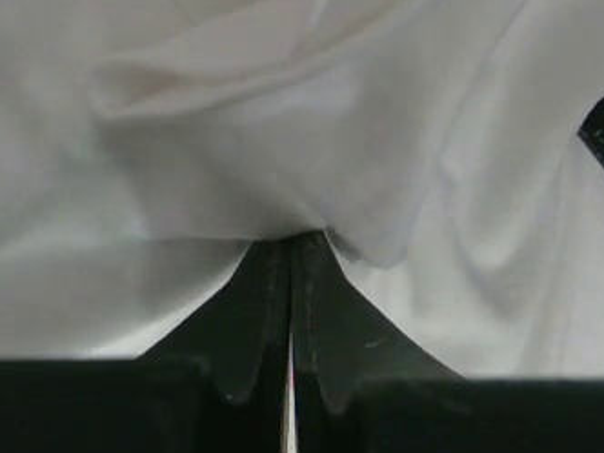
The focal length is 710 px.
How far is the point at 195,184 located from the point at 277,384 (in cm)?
5.9

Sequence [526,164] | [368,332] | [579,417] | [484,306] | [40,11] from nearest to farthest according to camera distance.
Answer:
[579,417] → [368,332] → [40,11] → [526,164] → [484,306]

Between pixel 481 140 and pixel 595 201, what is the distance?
1.84 inches

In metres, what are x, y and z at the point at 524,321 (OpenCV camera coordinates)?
(0.058, 0.024, 0.191)

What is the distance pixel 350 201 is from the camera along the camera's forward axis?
0.13 meters

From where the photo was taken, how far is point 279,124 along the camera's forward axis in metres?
0.12

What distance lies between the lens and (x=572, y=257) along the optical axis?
18.9 centimetres

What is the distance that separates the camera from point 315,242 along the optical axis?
12.6 cm

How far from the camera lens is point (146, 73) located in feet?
0.38

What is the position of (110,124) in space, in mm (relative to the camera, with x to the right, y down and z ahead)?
(-33, -17, 120)

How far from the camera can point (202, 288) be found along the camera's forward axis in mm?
139

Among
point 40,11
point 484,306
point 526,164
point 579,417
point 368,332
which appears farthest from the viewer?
point 484,306

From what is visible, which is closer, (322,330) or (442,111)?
(322,330)

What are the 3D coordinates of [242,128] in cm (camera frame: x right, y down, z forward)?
(-1.0, -1.7, 12.0)

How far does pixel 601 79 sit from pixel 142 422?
0.454 feet

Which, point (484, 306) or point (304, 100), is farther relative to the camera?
point (484, 306)

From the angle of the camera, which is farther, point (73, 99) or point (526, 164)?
point (526, 164)

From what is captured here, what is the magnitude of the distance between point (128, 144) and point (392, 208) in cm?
5.0

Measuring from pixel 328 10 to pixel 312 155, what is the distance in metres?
0.03

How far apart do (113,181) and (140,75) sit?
0.02 metres

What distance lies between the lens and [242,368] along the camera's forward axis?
0.08 meters

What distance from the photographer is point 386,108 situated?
0.13 meters

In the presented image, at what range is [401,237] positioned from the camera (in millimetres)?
140
